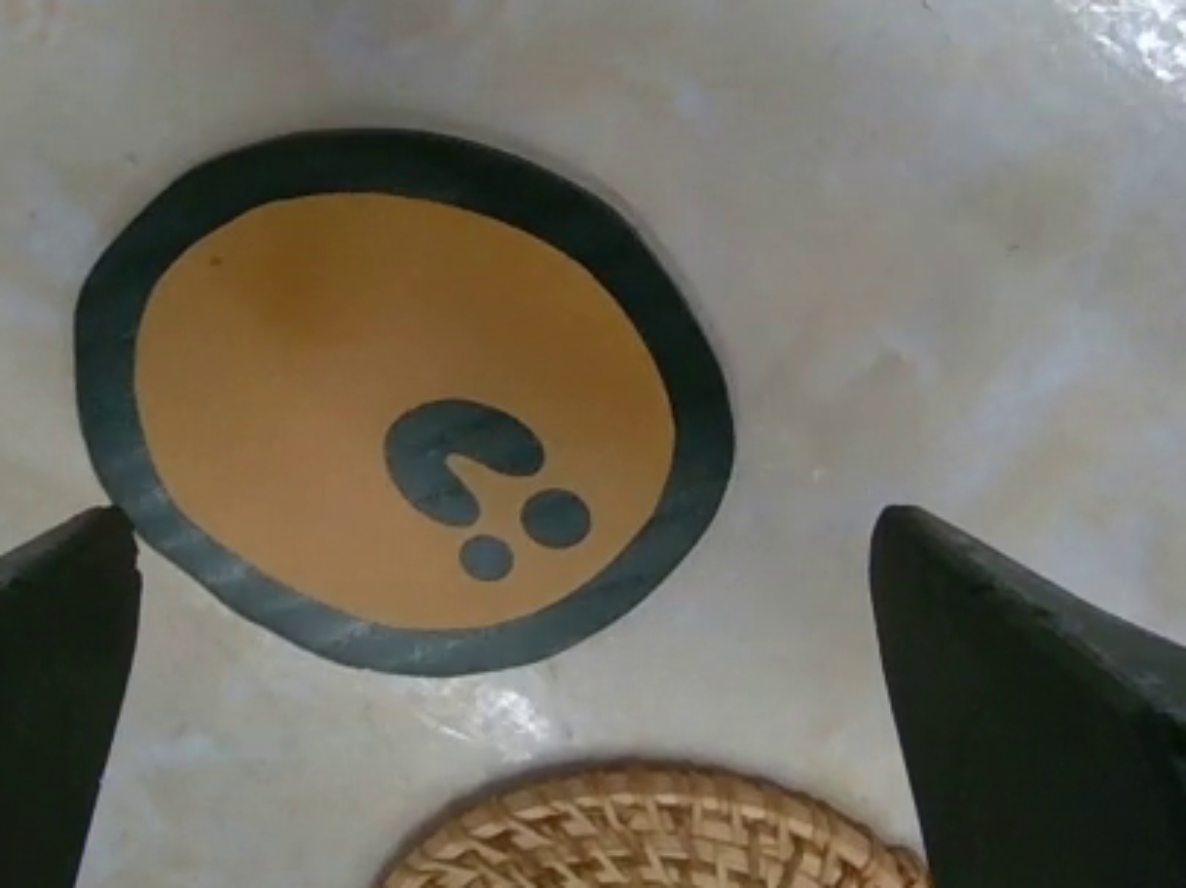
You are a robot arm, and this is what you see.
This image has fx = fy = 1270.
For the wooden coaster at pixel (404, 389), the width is 8.7 centimetres.
